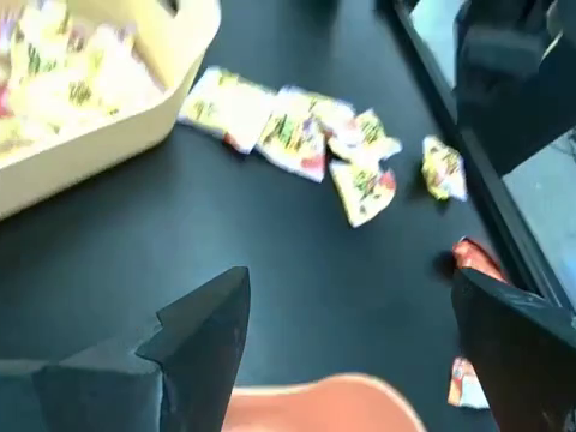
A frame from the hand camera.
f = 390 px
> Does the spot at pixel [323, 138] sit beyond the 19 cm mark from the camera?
yes
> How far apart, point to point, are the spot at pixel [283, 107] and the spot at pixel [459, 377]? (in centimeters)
approximately 30.2 cm
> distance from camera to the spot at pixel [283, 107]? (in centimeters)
approximately 38.3 cm
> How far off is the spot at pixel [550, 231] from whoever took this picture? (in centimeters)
approximately 181.9 cm
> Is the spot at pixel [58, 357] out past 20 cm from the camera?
yes
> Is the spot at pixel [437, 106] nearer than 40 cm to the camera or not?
no
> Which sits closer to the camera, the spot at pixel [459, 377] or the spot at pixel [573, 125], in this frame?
the spot at pixel [459, 377]
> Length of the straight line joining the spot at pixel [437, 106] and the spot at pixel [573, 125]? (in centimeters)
approximately 139.7 cm
